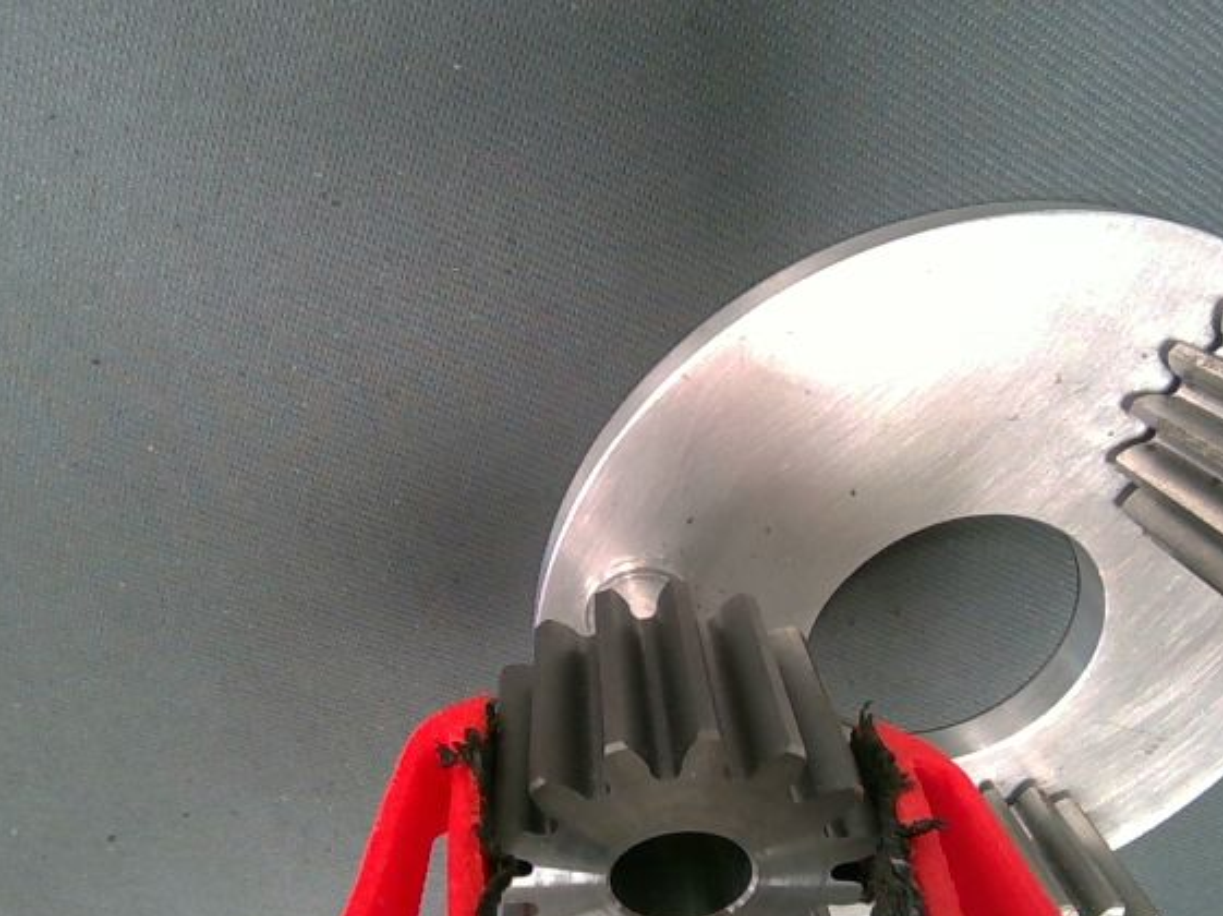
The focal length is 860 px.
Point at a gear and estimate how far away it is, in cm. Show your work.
Pixel: (679, 801)
Opposite edges: (496, 799), (854, 771)
Span in the image = √((854 - 496)² + (799 - 771)²) = 359 px
Actual span ≈ 3.5 cm
Depth = focal length × actual span / span in the image = 860 × 3.5 / 359 = 8.4 cm
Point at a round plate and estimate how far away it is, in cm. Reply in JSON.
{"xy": [940, 369], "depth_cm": 11.6}
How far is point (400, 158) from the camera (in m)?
0.105
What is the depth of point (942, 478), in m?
0.125
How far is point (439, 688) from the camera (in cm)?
14.5
